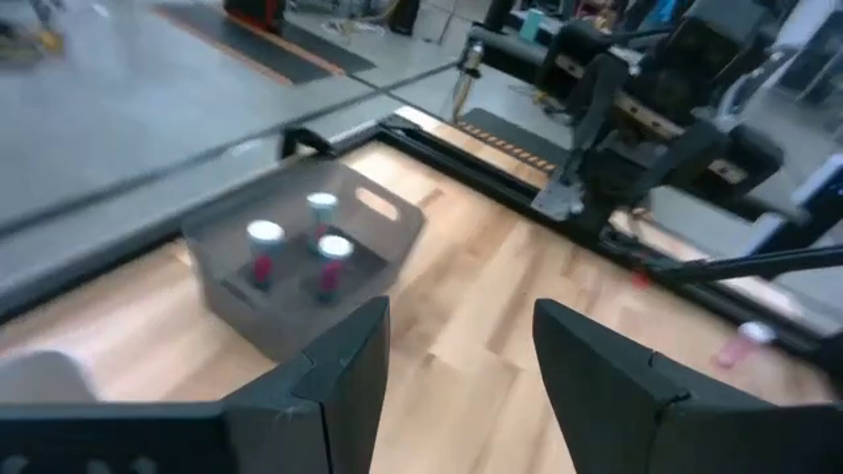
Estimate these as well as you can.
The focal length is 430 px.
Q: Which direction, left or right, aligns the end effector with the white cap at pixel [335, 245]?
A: left
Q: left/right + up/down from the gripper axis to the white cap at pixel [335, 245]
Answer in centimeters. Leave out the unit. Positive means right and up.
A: (-9.6, -8.5)
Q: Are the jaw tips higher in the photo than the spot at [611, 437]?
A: yes
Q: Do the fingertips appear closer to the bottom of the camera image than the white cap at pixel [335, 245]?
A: yes
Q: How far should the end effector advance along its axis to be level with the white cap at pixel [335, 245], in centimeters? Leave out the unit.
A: 27.9
